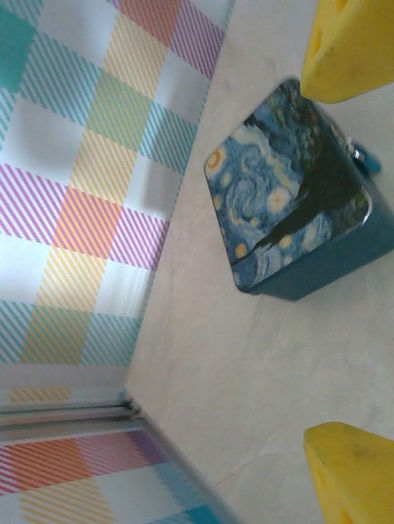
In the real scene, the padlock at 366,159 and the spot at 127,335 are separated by 0.433 meters, point to point.
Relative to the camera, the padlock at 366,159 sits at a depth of 0.276 meters.
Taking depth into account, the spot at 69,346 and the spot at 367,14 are 0.518 meters apart.
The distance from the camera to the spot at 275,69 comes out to 0.422 meters.
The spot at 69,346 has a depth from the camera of 0.493 meters.
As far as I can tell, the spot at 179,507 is 0.395 meters from the camera.
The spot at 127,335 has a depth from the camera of 0.546 meters.
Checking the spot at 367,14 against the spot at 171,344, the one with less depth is the spot at 367,14.
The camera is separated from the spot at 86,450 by 0.455 meters.
